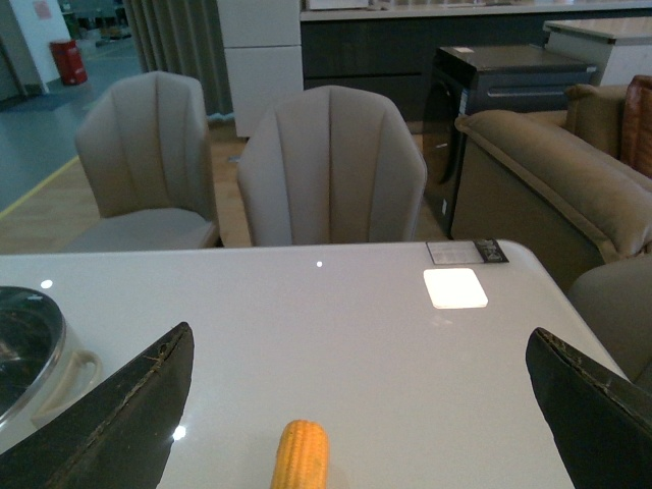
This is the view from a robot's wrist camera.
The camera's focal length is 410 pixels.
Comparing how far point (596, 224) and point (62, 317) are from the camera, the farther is point (596, 224).
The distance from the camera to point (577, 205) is 1052 mm.
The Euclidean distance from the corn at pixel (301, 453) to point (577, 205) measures 1010 mm.
